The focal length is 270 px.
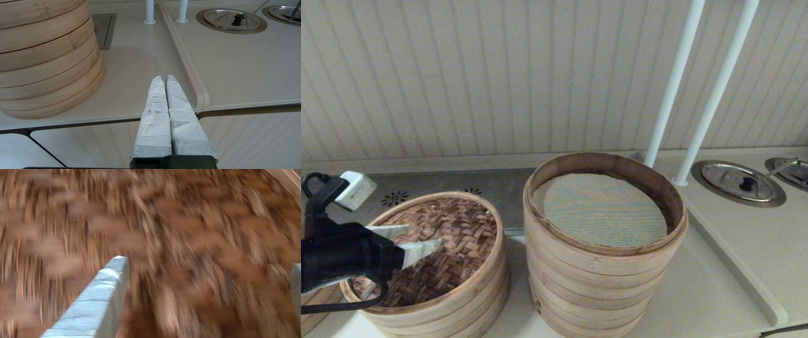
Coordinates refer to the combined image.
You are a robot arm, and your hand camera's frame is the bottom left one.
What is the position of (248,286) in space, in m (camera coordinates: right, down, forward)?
(0.063, 0.021, 0.165)

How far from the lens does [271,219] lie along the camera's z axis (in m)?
0.19

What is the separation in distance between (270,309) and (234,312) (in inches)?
0.97

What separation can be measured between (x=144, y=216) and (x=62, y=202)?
55mm

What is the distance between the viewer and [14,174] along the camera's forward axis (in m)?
0.20

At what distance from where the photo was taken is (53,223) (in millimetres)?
183

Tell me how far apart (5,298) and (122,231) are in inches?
3.06

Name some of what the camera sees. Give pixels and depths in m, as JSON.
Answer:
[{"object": "woven lid", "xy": [179, 215], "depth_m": 0.186}]

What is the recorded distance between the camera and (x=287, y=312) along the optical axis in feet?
0.52

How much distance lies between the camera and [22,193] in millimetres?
192

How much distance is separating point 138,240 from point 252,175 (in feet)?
0.34

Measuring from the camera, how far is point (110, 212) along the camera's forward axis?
187mm

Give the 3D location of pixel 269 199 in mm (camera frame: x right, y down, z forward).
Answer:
(90, -41, 194)

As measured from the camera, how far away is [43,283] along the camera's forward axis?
167 mm

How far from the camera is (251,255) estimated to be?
0.17 metres
